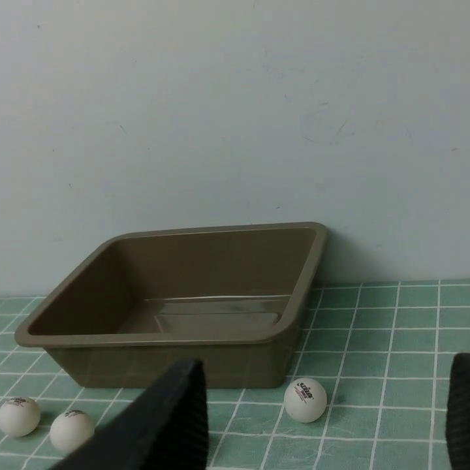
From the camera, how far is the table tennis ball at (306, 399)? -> 53.3 centimetres
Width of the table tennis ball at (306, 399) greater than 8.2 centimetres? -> nope
